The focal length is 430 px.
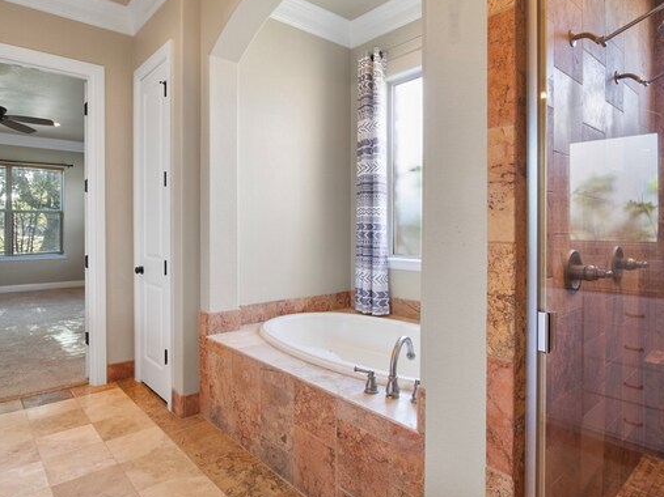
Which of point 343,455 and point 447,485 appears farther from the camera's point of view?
point 343,455

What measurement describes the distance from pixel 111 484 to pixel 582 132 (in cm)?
236

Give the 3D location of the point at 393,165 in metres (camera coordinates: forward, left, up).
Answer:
(3.29, -0.47, 0.64)

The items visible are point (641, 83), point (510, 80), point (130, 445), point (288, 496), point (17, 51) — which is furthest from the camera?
point (17, 51)

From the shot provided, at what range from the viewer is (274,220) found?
3.13 meters

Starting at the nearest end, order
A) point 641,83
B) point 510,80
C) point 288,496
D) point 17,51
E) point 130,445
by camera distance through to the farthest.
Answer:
1. point 510,80
2. point 641,83
3. point 288,496
4. point 130,445
5. point 17,51

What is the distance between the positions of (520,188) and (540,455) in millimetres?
695

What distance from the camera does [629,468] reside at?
1.66 metres

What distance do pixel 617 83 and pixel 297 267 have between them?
7.55ft

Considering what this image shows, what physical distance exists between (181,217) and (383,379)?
1.60 m

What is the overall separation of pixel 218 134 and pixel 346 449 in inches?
74.5

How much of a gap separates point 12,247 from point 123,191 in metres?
5.83

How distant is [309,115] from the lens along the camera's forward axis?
329 centimetres

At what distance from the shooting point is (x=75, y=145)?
7.78m

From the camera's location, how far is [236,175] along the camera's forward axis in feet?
8.87

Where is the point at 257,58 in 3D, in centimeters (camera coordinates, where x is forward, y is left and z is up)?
(297, 52, 132)

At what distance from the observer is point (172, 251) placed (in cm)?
268

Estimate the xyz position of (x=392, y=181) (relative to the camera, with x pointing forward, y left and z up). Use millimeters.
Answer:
(3275, -458, 514)

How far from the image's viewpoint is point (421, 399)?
1333 millimetres

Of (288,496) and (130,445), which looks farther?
(130,445)

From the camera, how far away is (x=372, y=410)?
5.06 ft

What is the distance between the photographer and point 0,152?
23.3 feet
